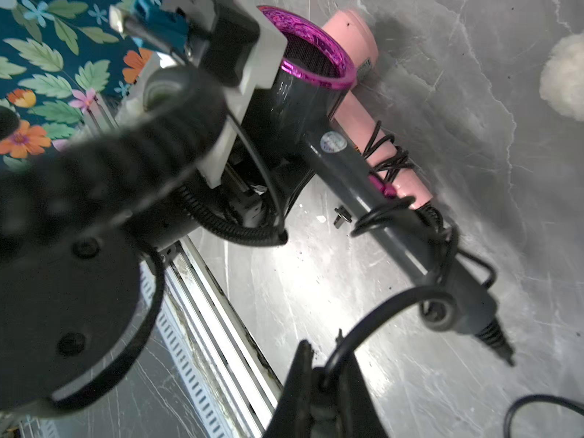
Query: Which has the lower depth value, the two-toned plastic hair dryer at (337, 166) or the surface at (318, 276)? Format: JSON
Result: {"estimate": "two-toned plastic hair dryer at (337, 166)"}
Query: Depth-wise, which is further back, the surface at (325, 206) or the surface at (212, 363)? Format: JSON
Result: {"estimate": "surface at (212, 363)"}
Query: Tell which is farther away: the surface at (523, 80) or the surface at (123, 84). Format: JSON
Result: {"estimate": "surface at (123, 84)"}
